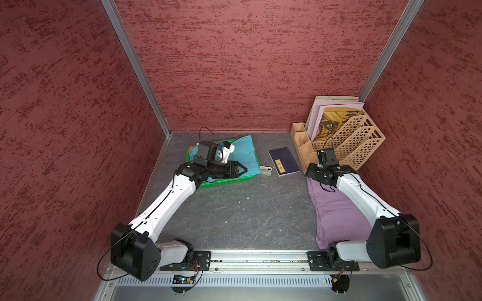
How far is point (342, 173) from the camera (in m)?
0.596
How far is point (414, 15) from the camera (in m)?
0.730
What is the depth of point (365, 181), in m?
1.004
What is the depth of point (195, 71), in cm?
93.0
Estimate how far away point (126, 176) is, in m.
0.843
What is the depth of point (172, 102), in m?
1.092
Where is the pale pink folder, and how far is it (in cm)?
(321, 103), 100.0 cm
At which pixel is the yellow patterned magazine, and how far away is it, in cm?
(332, 119), 99.6 cm
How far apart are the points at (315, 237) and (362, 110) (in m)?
0.688
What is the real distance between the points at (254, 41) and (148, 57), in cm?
51.7
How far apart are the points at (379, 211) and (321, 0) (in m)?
0.782
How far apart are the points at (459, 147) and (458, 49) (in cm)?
31.5
